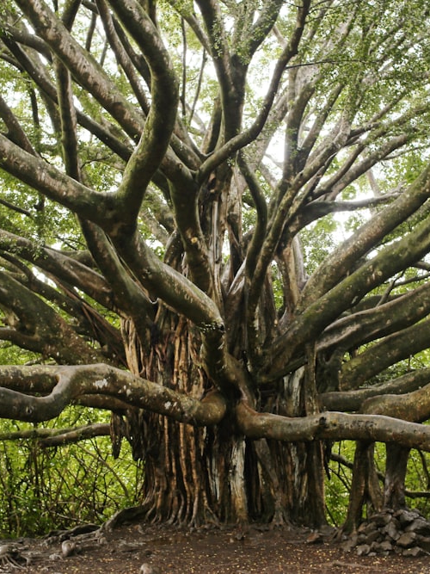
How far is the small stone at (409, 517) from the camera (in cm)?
538.7
